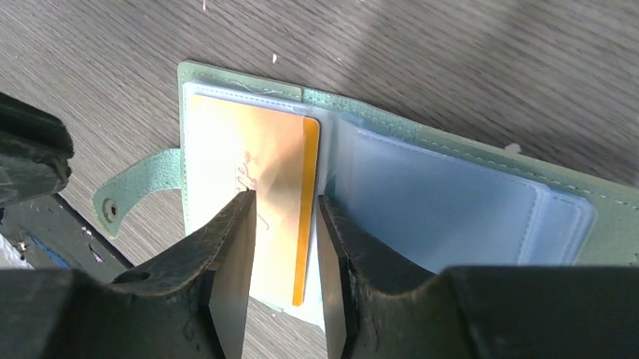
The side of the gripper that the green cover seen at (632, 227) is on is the right.
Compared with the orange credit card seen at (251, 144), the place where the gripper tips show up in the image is lower.
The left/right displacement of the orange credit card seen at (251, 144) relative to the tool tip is 12 mm left.
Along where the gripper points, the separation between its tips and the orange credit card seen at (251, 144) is 20 mm.
